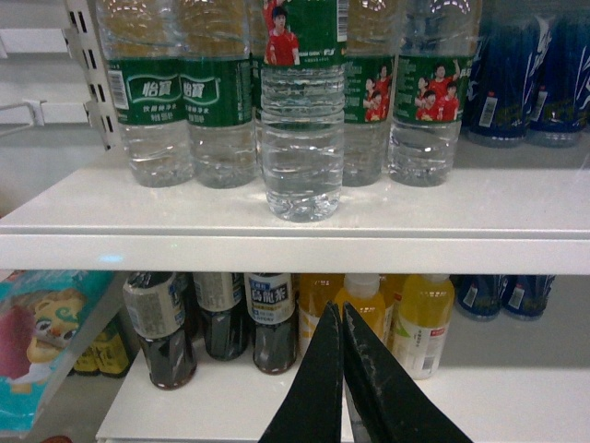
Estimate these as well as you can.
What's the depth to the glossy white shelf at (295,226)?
29.8 centimetres

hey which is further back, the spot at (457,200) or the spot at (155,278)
the spot at (155,278)

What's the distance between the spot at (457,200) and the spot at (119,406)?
49.1 centimetres

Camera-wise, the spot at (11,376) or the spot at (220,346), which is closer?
the spot at (11,376)

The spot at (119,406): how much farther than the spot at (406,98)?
15.4 centimetres

